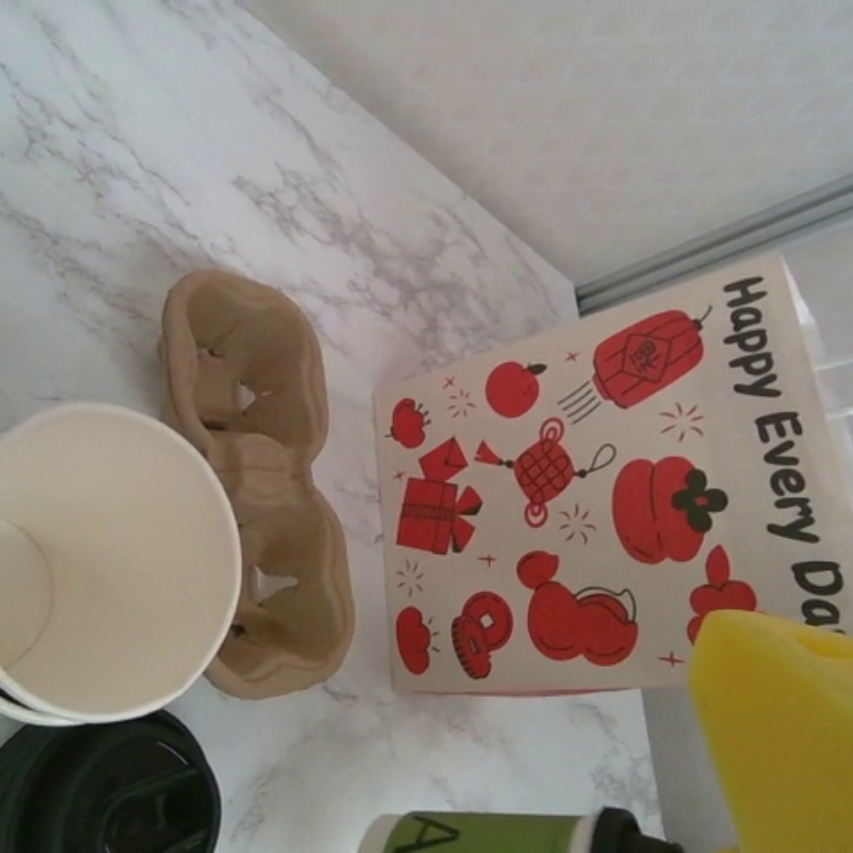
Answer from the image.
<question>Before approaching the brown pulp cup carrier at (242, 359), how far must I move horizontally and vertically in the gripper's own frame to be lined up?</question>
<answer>The alignment correction needed for the brown pulp cup carrier at (242, 359) in the gripper frame is 62 millimeters left and 97 millimeters down.</answer>
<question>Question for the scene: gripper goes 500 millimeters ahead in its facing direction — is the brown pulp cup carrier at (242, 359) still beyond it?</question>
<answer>no</answer>
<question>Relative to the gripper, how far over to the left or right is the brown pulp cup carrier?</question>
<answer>The arm's lateral step to align the jaws with the brown pulp cup carrier is 62 millimeters left.</answer>
